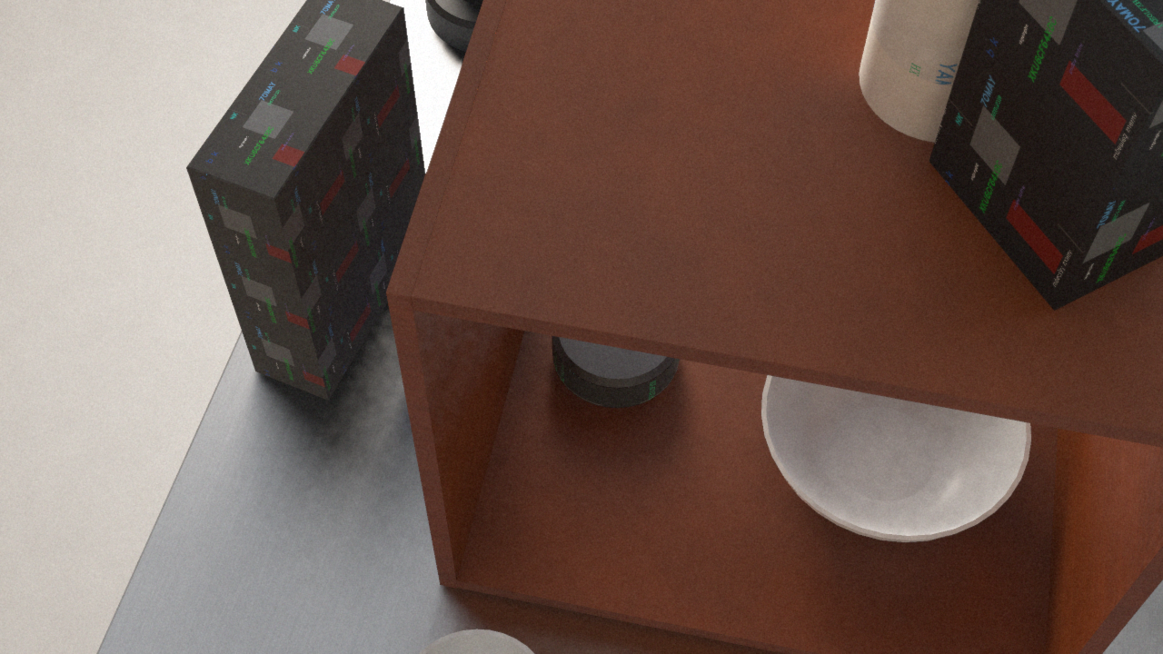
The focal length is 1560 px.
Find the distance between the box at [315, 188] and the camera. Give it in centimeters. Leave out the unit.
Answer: 89.6
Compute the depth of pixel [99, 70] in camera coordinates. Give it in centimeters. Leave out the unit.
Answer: 198.0
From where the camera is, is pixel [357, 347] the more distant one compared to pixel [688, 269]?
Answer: Yes.
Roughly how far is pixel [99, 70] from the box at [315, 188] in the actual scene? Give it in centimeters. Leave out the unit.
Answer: 120.3
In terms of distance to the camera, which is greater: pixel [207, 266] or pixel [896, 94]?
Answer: pixel [207, 266]
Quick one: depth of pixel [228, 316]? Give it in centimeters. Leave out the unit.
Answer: 178.5
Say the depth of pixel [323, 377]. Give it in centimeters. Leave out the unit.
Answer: 101.5
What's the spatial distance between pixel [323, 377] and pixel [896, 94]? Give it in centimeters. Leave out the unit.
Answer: 45.1
